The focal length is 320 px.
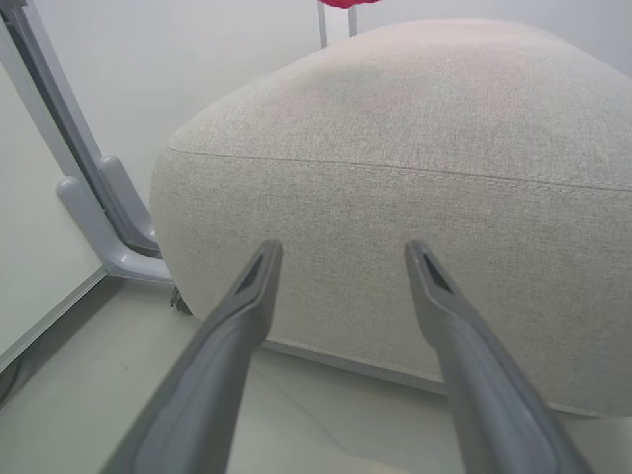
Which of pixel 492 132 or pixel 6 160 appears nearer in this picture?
pixel 492 132

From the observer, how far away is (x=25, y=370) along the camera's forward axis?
553 millimetres

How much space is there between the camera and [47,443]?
1.490 ft

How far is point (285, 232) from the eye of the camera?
28.5 cm

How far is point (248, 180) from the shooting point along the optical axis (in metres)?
0.287

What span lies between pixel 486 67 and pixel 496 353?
356 millimetres

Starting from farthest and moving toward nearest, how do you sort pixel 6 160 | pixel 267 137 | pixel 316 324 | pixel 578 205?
pixel 6 160 > pixel 316 324 > pixel 267 137 > pixel 578 205

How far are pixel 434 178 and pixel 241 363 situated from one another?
0.197m

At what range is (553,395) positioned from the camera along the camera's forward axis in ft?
0.882

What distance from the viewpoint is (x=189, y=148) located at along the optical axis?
1.067 ft

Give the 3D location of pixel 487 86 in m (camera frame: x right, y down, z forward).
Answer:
(0.160, -0.141, 0.278)

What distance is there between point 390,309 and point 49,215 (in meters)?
0.533

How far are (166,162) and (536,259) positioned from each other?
1.130ft

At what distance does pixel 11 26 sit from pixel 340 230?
1.745 feet

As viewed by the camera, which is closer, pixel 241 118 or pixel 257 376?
pixel 241 118

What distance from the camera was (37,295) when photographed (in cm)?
51.9

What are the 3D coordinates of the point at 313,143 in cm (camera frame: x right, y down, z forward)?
(-0.2, -7.9, 27.2)

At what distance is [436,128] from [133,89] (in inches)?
23.47

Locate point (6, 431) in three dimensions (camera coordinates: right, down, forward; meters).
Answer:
(-0.434, 0.273, 0.473)

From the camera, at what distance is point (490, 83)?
282 millimetres

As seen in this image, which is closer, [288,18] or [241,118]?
[241,118]

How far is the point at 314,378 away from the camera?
47.3cm

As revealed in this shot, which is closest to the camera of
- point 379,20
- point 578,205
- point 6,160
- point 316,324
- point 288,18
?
point 578,205
